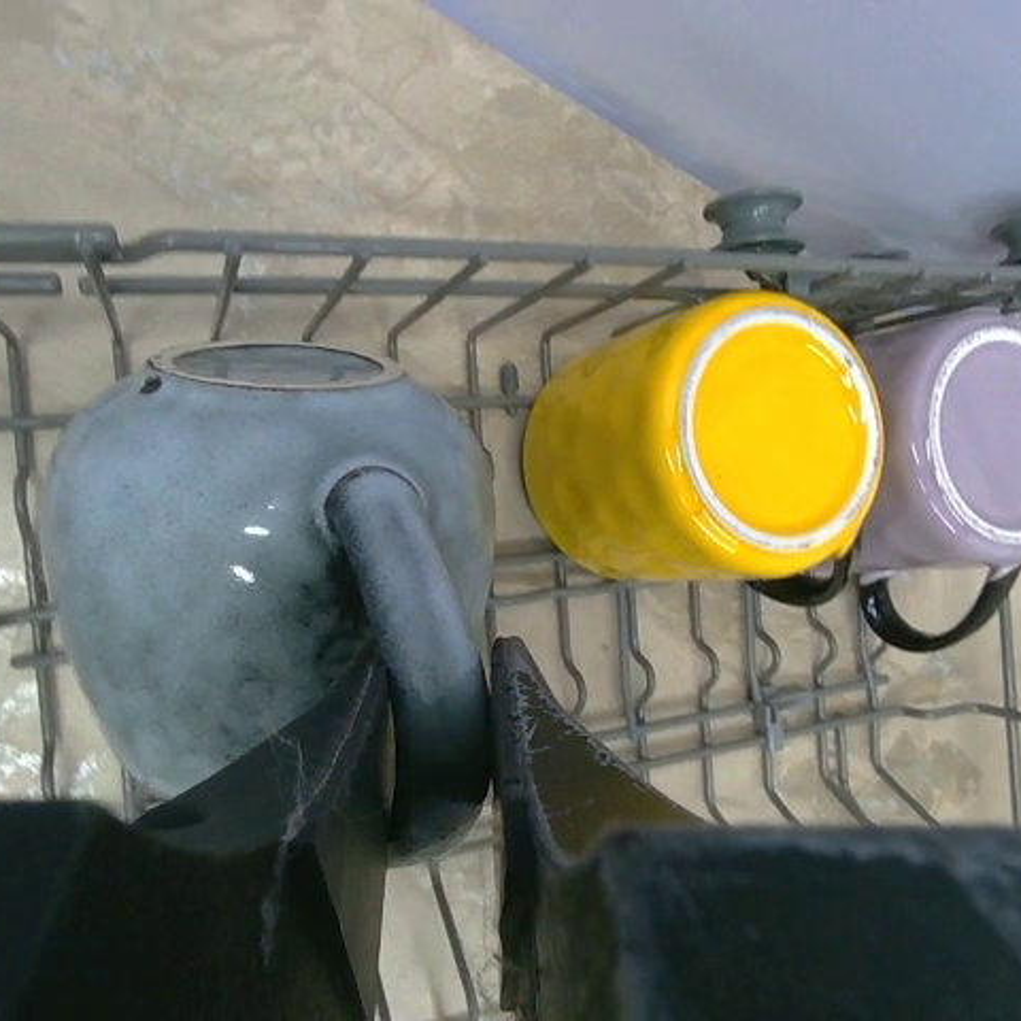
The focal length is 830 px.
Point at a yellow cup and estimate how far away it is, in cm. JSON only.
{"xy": [703, 447], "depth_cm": 22.4}
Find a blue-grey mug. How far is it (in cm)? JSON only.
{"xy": [266, 511], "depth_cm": 12.1}
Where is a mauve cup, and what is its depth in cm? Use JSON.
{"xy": [981, 479], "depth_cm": 26.0}
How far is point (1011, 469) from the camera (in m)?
0.265
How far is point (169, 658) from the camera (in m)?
0.126
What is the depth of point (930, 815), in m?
0.375
